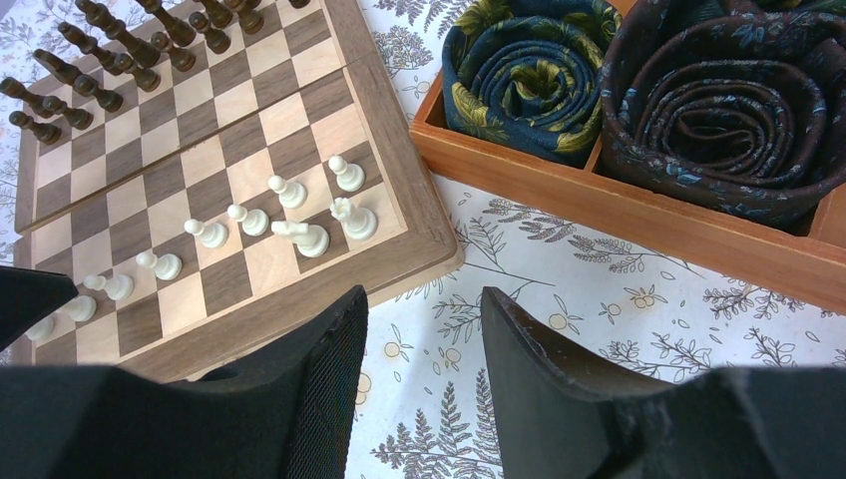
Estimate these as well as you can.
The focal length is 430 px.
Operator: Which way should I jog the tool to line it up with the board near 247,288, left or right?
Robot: Left.
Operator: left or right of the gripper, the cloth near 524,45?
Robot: Right.
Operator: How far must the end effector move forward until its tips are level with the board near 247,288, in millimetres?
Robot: 54 millimeters.
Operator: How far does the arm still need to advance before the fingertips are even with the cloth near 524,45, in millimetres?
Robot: 140 millimeters.
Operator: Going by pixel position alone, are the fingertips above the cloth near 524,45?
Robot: No.
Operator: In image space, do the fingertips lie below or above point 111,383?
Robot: Above.
